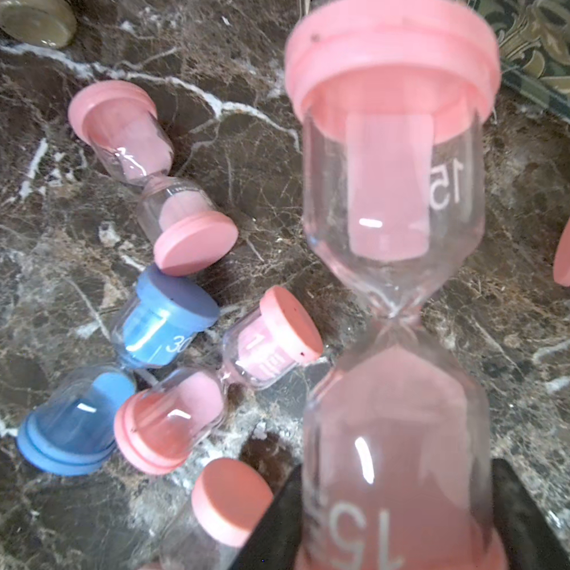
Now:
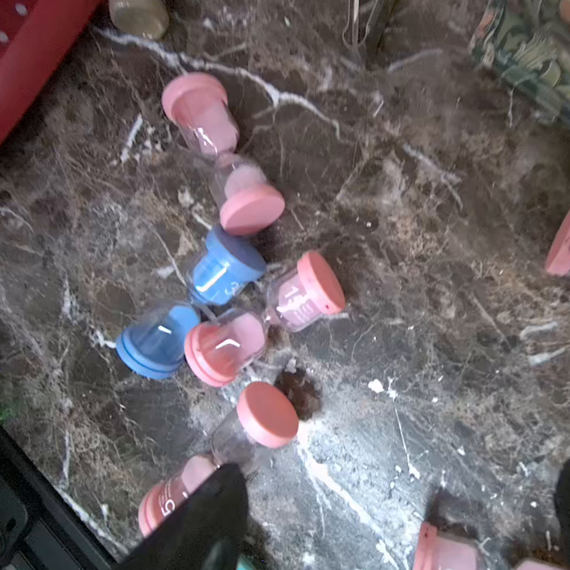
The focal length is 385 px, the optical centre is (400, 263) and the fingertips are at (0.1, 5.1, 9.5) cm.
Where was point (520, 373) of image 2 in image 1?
[538, 404]
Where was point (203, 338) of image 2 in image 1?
[140, 413]
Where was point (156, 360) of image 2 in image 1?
[76, 451]
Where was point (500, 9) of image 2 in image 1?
out of view
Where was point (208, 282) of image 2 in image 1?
[142, 338]
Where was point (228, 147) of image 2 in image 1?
[160, 169]
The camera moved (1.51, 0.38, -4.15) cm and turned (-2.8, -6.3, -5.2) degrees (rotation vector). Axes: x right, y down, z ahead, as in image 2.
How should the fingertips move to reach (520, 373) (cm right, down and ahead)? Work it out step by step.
Same point in image 1: (538, 404)
Lens distortion: small
Without the rotation = (538, 404) rotated by (2.8, 6.3, 5.2) degrees = (572, 403)
Disparity in x = 572 - 520 = 52 px
Pixels from centre = 572 - 400 = 172 px
Depth = (focal length · move right - pixels from centre · move ahead) / disparity = (385 · 1.51 - 172 · (-4.15)) / 52 = (581.35 - (-713.8)) / 52 = 1295.15 / 52 = 24.9 cm
Right of the camera ≈ 7.8 cm
Down from the camera ≈ 6.7 cm
Offset = (right, down, depth) - fingertips = (7.8, 6.7, 24.9) - (0.1, 5.1, 9.5) = (7.7, 1.6, 15.4) cm
Would closing now pinch that exact spot? no
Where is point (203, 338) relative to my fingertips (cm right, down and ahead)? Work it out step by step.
Same point in image 1: (140, 413)
Lens distortion: small, but non-square pixels can throw off triangulation
Depth ≈ 24.7 cm
Right of the camera ≈ -12.7 cm
Down from the camera ≈ 4.5 cm
Offset = (right, down, depth) - fingertips = (-12.7, 4.5, 24.7) - (0.1, 5.1, 9.5) = (-12.8, -0.6, 15.2) cm
Would closing now pinch that exact spot? no
